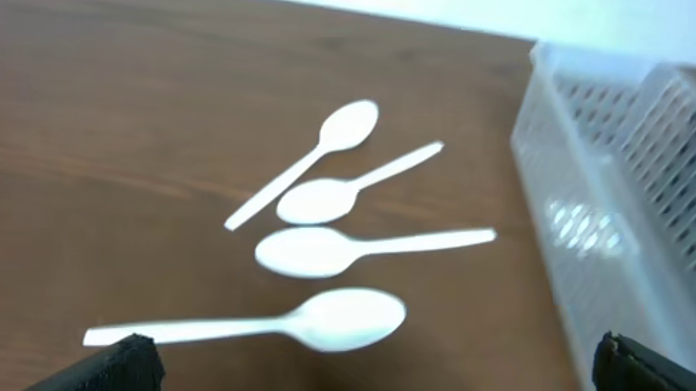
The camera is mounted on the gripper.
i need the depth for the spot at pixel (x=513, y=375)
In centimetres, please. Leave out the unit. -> 25.8
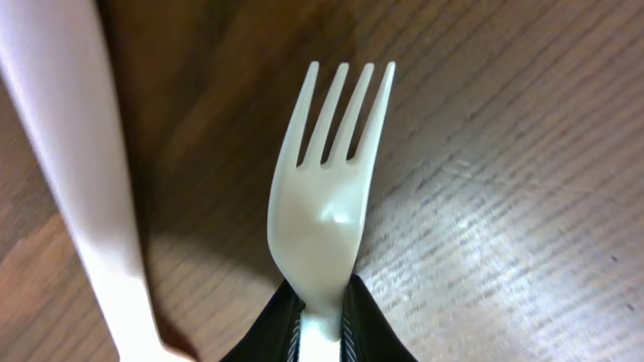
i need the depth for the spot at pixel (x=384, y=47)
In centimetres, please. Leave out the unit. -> 7.2
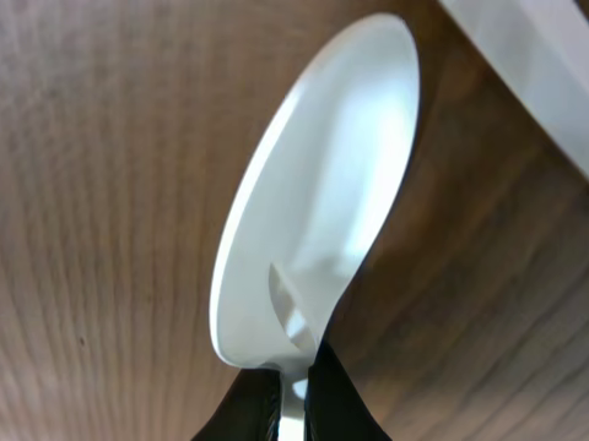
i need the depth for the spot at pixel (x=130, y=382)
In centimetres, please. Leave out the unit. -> 10.6
